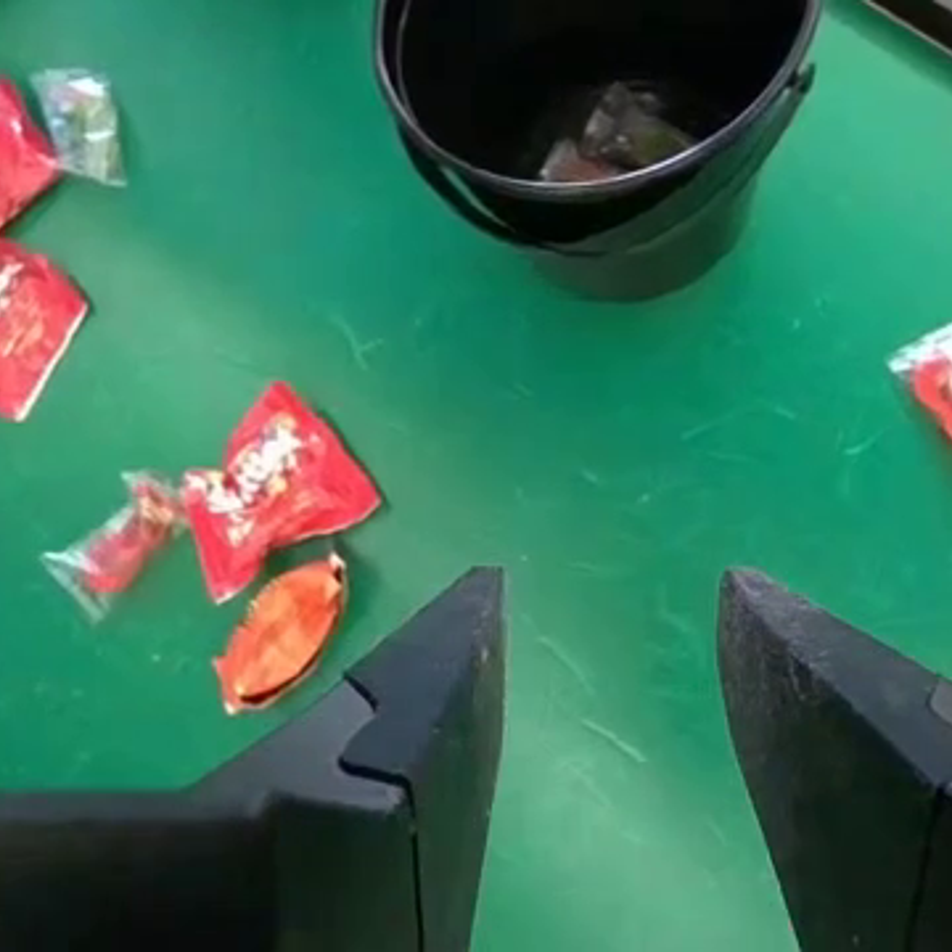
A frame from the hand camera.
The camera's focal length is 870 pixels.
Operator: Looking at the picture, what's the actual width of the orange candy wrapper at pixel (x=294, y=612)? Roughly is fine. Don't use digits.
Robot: Three centimetres
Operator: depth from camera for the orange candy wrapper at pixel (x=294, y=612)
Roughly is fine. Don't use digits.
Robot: Thirty-five centimetres
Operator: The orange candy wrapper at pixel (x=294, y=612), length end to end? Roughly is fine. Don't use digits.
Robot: Seven centimetres
